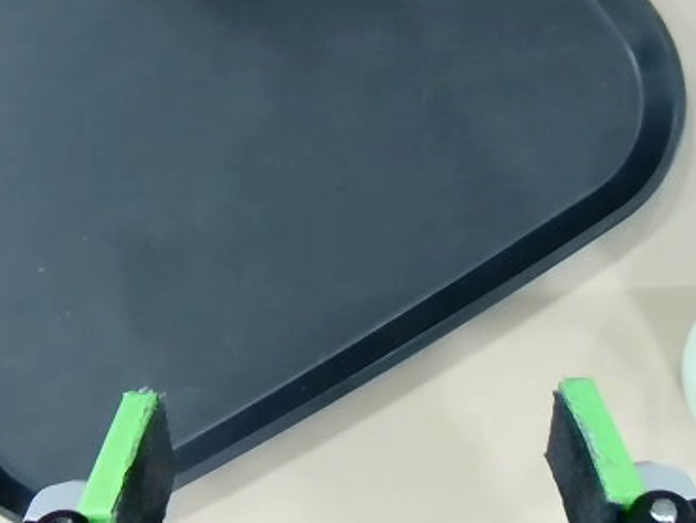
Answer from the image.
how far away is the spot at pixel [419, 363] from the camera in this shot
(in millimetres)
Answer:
Approximately 251 millimetres.
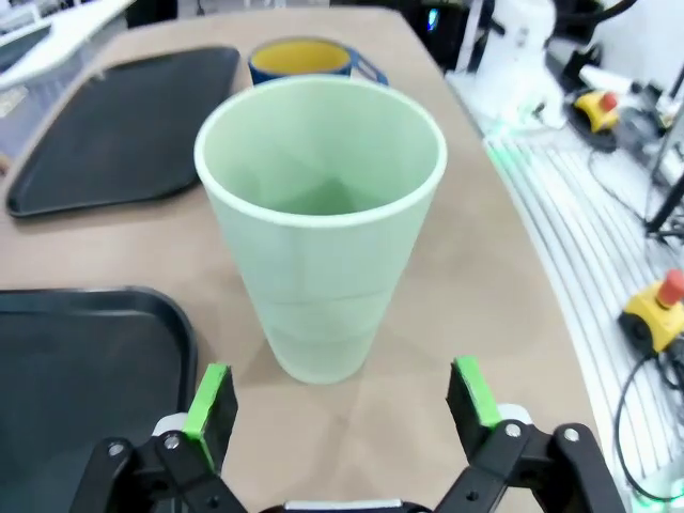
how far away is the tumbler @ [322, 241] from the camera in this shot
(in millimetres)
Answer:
Approximately 106 millimetres.
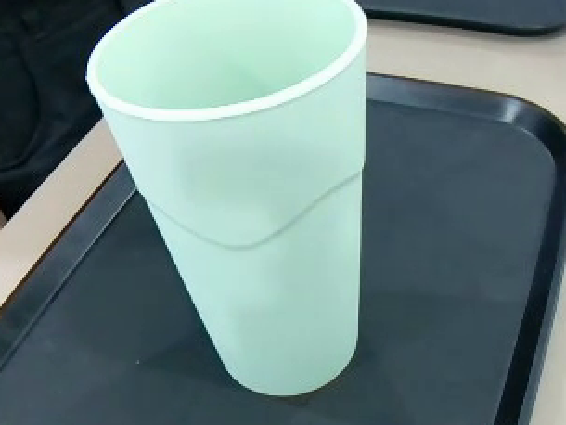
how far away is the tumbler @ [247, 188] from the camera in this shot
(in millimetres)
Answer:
Approximately 192 millimetres.
